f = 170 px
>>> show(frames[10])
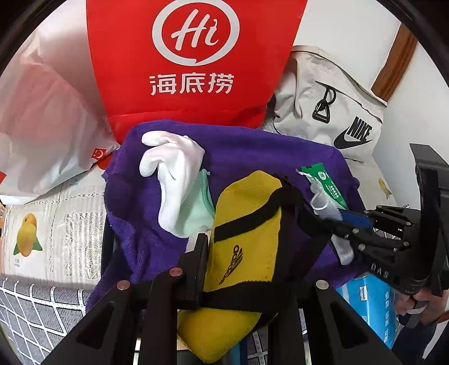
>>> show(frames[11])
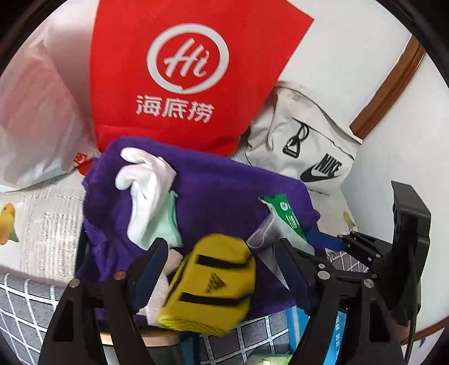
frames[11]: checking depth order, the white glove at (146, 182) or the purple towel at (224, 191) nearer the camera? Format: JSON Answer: {"result": "white glove"}
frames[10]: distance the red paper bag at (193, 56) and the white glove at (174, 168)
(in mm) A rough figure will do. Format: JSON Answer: {"result_mm": 121}
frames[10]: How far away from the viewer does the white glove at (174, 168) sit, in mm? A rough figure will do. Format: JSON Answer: {"result_mm": 152}
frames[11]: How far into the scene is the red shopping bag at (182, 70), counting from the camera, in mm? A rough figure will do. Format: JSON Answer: {"result_mm": 145}
